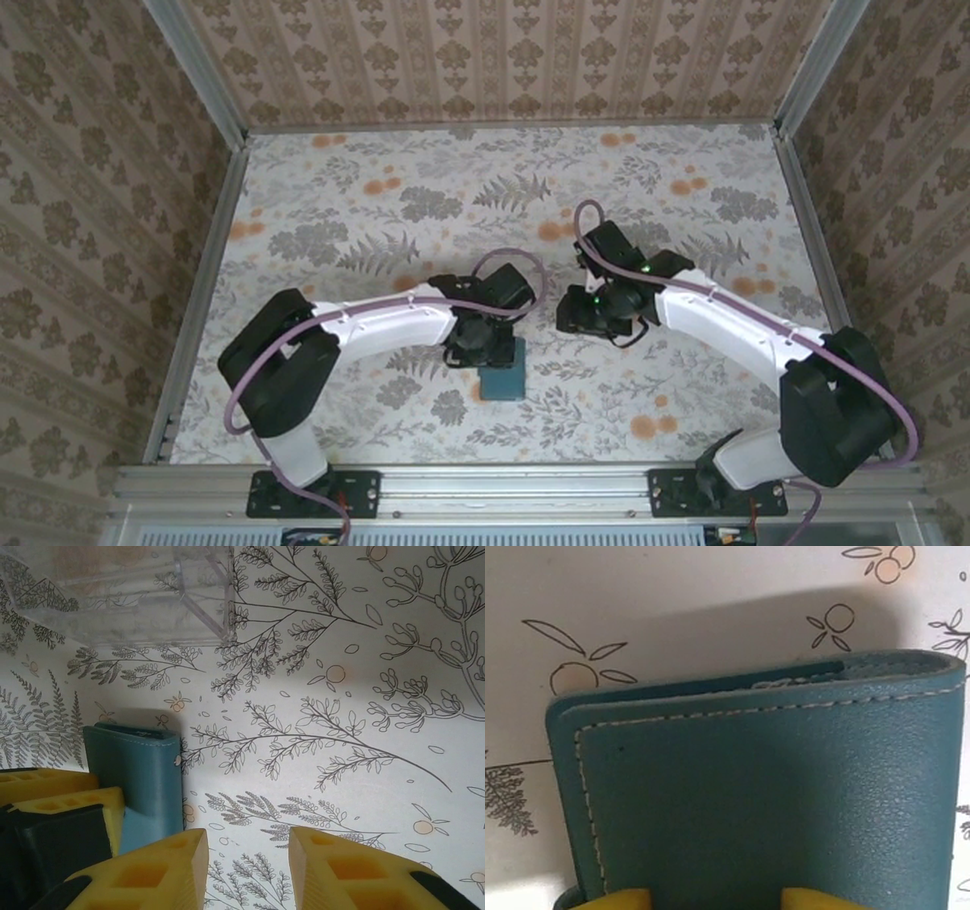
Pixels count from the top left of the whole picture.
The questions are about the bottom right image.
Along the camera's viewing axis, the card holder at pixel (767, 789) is 8.6 centimetres out.
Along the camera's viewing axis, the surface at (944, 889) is 10.0 centimetres out.
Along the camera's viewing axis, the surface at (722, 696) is 8.1 centimetres out.
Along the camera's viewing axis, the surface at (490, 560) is 8.5 centimetres out.
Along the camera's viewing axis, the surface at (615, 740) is 8.2 centimetres out.
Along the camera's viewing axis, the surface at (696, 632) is 9.6 centimetres out.
